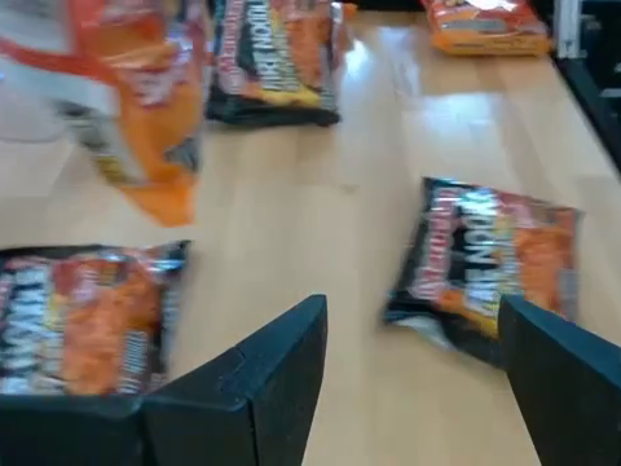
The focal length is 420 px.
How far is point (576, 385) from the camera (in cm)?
7.1
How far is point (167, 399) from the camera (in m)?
0.040
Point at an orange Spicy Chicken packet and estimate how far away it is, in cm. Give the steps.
Position in the image: (479, 26)
Edge pixels: (430, 27), (546, 27)
Apparent span = 546 − 430 = 116 px
True span ≈ 13.1 cm
Depth = focal length × true span / apparent span = 420 × 13.1 / 116 = 47.4 cm
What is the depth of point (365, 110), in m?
0.403
